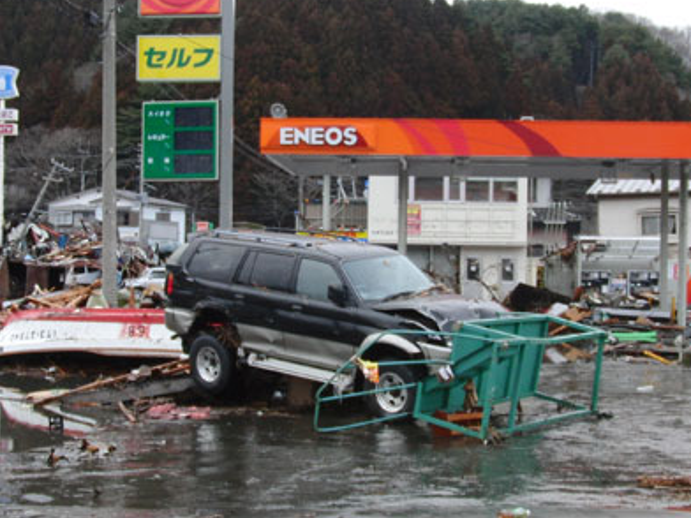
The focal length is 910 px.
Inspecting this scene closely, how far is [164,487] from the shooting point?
7684mm

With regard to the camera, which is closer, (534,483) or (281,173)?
(534,483)

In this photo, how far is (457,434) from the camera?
9.96 metres

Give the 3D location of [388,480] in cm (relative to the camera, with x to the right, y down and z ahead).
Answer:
(37, 191, 791)

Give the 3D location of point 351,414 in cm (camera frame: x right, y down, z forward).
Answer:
(8, 191, 1123)

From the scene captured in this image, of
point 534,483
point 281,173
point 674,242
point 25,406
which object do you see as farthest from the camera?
point 281,173

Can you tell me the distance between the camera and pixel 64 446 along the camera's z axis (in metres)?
9.33

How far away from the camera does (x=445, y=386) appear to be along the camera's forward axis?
9.98m

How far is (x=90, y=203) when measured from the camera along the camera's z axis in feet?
234

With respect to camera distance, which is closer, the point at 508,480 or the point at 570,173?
the point at 508,480

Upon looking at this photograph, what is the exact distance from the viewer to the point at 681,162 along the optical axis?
22070 millimetres

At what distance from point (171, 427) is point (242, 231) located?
3.29 metres

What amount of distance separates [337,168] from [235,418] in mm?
13829

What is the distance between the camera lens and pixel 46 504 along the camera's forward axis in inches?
282

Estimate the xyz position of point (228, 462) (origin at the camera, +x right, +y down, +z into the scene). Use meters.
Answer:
(-1.11, 1.94, 8.71)

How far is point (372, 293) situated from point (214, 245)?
2621 millimetres

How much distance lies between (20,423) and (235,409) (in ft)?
8.47

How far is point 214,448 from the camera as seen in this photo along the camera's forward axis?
938 cm

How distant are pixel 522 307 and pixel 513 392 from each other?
41.5ft

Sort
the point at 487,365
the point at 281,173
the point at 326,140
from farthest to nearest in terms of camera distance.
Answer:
the point at 281,173 → the point at 326,140 → the point at 487,365

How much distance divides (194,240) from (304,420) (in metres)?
3.14

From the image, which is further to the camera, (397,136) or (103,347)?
(397,136)

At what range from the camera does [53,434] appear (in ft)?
32.9
